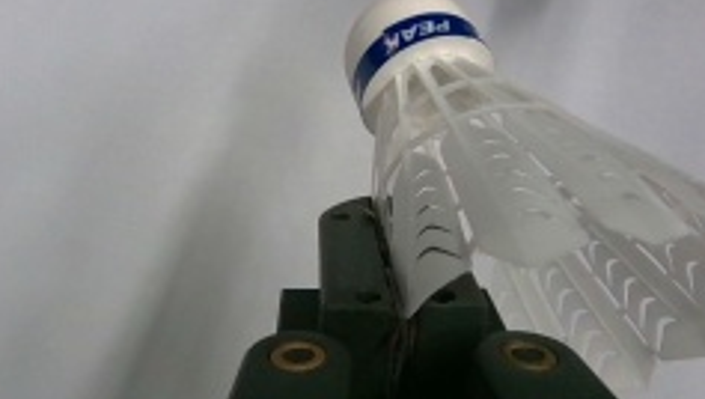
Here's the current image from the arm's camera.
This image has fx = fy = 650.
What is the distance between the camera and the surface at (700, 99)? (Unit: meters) 0.275 m from the camera.
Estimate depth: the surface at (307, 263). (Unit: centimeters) Around 21.7 cm.
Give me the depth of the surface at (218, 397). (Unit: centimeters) 19.6 cm or so.
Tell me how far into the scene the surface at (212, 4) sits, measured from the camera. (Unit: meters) Looks like 0.244 m.
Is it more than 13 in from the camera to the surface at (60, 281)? no
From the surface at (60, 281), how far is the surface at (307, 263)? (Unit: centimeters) I'd say 8.0 cm.
